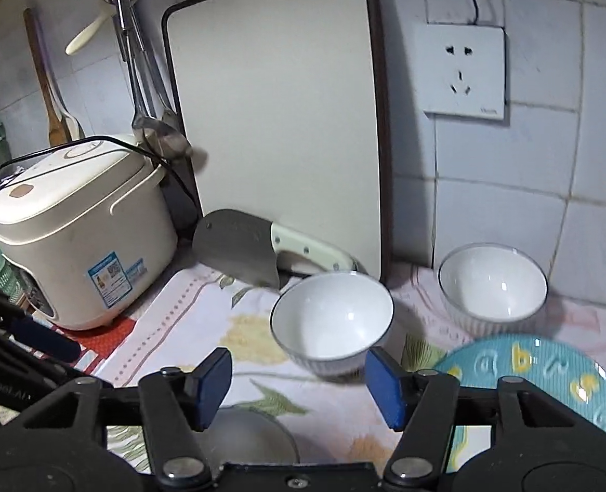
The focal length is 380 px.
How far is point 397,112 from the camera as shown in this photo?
0.380 metres

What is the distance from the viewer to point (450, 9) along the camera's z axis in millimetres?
288

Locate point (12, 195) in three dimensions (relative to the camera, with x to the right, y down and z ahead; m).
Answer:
(-0.379, -0.073, 0.400)

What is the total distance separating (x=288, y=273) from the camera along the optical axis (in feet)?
1.677

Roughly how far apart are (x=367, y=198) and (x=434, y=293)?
139 millimetres

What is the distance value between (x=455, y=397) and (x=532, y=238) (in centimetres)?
37.5

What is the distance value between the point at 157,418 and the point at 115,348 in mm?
444

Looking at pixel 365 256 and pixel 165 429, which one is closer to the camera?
pixel 165 429

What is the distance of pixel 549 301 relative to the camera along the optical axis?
0.390 meters

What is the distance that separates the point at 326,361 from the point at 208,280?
25.5cm

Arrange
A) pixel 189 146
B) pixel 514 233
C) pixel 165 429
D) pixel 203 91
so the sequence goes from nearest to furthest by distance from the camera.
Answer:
pixel 165 429 → pixel 514 233 → pixel 203 91 → pixel 189 146

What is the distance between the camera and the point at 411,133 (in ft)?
1.266

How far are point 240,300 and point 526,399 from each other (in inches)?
16.30

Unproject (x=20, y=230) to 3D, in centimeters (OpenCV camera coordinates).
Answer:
(-33.1, -2.3, 36.6)

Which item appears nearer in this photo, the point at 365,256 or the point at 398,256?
the point at 365,256

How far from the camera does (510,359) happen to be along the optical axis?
0.303 m

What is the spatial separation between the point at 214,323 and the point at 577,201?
438 millimetres

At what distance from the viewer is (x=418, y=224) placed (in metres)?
0.447

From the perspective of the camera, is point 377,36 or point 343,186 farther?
point 343,186

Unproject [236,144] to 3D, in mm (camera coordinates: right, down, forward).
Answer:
(-80, -123, 452)

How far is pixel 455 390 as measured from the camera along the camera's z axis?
0.276ft

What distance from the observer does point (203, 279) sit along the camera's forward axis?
1.689ft

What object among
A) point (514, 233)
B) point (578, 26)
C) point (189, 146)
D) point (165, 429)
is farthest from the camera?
point (189, 146)
